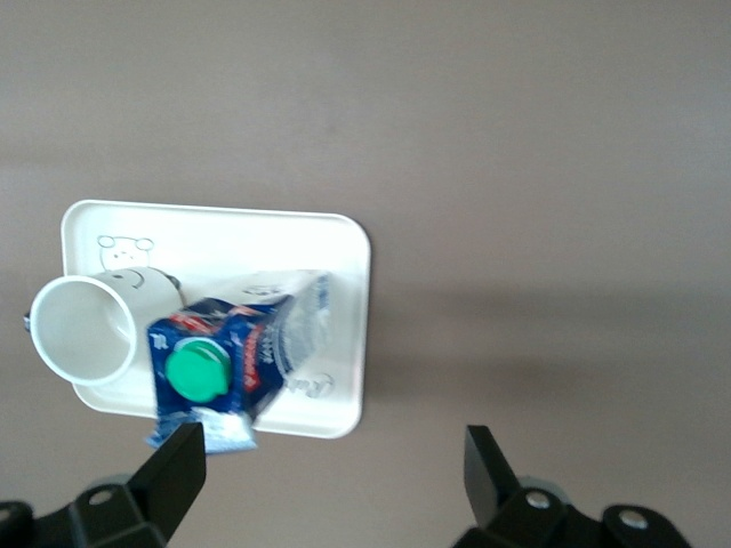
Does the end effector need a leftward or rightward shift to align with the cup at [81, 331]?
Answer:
I'm going with left.
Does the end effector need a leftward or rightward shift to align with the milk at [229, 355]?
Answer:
I'm going with left.
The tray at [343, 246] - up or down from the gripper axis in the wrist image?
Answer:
Needs to go up.
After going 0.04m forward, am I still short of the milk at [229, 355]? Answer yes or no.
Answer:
yes
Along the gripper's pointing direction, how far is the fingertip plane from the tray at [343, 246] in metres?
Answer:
Around 0.254m forward.
